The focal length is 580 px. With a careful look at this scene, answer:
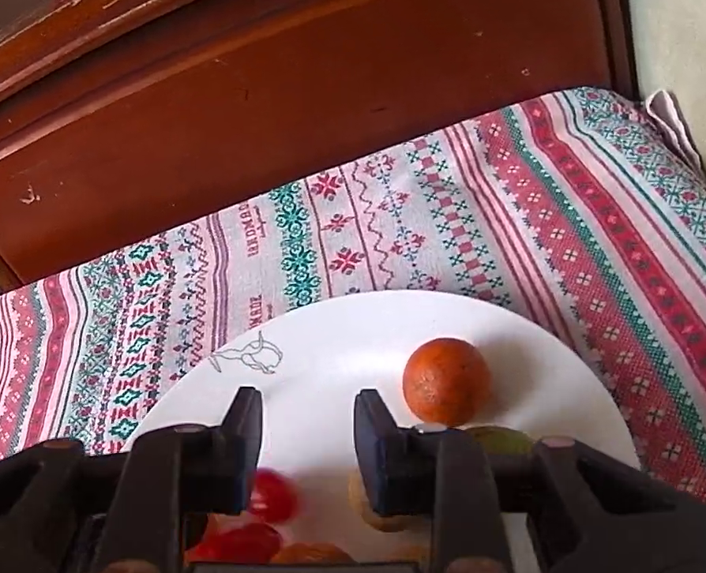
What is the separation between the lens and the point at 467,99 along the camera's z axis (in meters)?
0.32

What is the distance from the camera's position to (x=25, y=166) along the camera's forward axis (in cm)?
32.3

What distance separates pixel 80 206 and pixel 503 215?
25.7cm

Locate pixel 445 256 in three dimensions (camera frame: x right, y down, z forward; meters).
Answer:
(0.044, -0.014, 0.276)

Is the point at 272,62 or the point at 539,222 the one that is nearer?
the point at 539,222

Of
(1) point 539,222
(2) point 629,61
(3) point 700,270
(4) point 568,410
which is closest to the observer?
(4) point 568,410

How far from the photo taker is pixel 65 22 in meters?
0.25

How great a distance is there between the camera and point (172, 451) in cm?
8.6

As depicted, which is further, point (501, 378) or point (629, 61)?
point (629, 61)

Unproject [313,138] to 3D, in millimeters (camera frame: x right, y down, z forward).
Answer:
(-22, -85, 329)

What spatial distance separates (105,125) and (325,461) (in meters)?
0.23

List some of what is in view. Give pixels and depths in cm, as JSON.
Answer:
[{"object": "small orange citrus", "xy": [447, 380], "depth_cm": 19.3}]

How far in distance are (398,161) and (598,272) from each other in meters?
0.13

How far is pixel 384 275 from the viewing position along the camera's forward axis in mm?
282

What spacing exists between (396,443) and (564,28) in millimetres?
278

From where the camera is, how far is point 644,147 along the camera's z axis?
0.884 feet

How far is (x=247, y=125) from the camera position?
31.9 cm

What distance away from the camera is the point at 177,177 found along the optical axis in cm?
33.8
